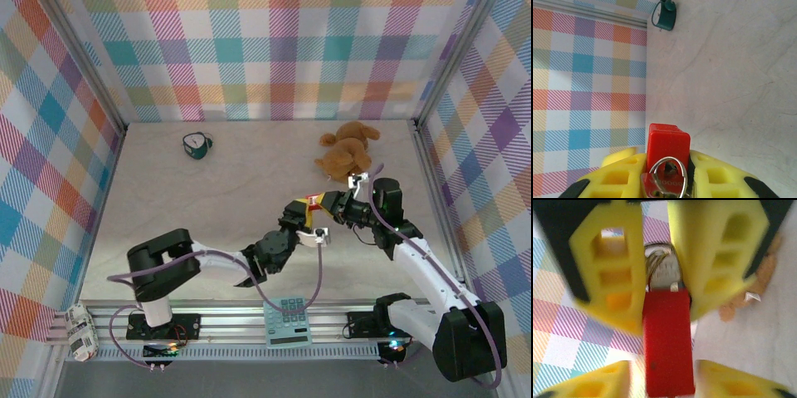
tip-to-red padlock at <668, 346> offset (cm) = right: 0.2 / up: 2.2 / back: 0.9
